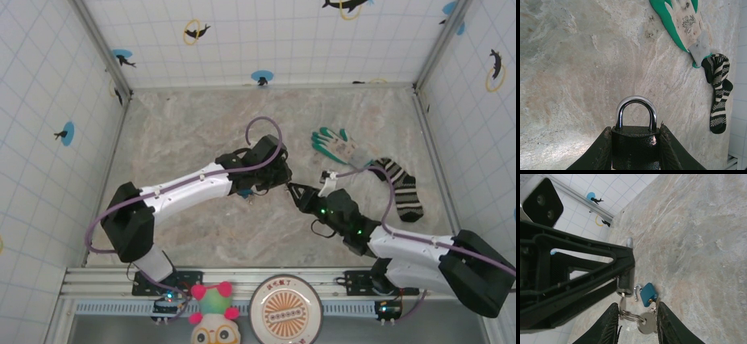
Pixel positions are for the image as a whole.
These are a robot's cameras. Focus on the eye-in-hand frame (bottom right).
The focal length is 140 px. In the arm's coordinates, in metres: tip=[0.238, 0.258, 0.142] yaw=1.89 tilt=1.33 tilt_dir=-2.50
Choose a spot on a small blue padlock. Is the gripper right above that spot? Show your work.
Small blue padlock: at (647, 293)
Where the gripper would land: (731, 336)
Gap right in the image ≈ -0.115 m
Gap up in the image ≈ 0.095 m
Image right, in the arm's axes = (cos(yaw), sin(yaw)) = (cos(1.89), sin(1.89)) = (-0.314, 0.949)
Image up, in the arm's axes = (-sin(yaw), cos(yaw)) = (-0.949, -0.314)
Move = gap right × image right + gap up × image up = -0.115 × (-0.314, 0.949) + 0.095 × (-0.949, -0.314) = (-0.054, -0.139) m
New position = tip + move = (0.238, 0.258) + (-0.054, -0.139) = (0.184, 0.119) m
Distance to move = √((-0.054)² + (-0.139)²) = 0.149 m
Lined up (within 0.02 m)? 0.149 ≥ 0.02, so no
